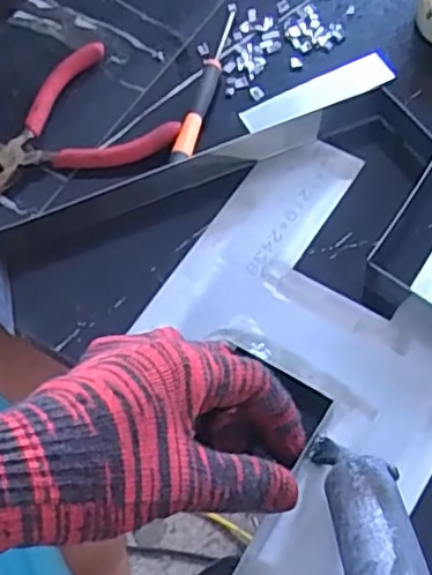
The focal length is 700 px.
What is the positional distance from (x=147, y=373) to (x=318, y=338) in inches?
4.67

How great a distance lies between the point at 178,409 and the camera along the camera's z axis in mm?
304

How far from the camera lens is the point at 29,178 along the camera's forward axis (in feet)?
1.489

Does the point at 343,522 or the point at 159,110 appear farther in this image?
the point at 159,110

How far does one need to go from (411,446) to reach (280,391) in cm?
7.6

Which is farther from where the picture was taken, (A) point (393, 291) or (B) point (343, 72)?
(B) point (343, 72)

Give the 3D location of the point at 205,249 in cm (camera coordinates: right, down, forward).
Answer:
(-0.6, -2.2, 41.8)

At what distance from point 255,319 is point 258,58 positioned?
19.5 cm

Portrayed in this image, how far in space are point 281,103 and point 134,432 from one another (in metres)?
0.267

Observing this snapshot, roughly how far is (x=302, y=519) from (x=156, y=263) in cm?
16.9

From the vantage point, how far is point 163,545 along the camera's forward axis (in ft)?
2.961

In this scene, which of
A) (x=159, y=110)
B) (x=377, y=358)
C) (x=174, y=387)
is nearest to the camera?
(x=174, y=387)

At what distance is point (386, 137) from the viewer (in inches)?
17.66

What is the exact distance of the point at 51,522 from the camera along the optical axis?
0.263 metres

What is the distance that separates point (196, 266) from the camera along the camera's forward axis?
0.412 m

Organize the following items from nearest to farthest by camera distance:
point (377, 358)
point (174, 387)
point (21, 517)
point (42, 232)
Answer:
point (21, 517), point (174, 387), point (377, 358), point (42, 232)

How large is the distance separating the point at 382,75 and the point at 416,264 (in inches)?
5.74

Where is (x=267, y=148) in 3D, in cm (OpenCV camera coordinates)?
(3.2, -8.5, 43.4)

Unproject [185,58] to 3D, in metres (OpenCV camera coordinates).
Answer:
(-0.020, -0.155, 0.486)

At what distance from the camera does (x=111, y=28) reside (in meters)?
0.512

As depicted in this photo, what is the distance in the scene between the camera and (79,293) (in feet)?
1.383

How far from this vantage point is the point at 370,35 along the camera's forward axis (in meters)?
0.481
